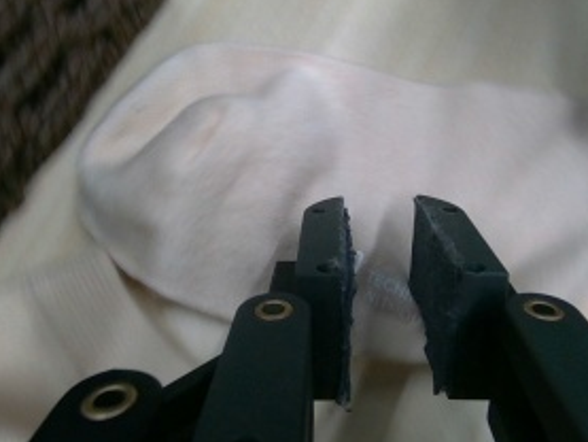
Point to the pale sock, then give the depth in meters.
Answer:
(315,154), 0.110 meters

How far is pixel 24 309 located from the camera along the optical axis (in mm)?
118

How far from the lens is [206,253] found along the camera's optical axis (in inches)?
3.92

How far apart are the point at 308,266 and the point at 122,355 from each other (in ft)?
0.15

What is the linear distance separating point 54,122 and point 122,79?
2.5 centimetres

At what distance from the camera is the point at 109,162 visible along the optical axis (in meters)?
0.12

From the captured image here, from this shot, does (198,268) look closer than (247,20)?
Yes

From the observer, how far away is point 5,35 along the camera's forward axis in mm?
109

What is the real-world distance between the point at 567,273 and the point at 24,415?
12.8 cm

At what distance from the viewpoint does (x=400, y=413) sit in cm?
10.2

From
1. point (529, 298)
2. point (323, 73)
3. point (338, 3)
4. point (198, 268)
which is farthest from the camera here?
point (338, 3)

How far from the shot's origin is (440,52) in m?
0.14

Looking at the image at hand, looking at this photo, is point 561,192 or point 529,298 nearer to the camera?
point 529,298

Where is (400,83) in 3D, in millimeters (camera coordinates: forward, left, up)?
(125, -30, 38)

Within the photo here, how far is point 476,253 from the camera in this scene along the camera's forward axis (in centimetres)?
7.2

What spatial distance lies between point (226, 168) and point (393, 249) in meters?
0.04

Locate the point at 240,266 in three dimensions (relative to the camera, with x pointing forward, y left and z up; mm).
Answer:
(99, 11, -10)

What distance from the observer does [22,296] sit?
0.390ft
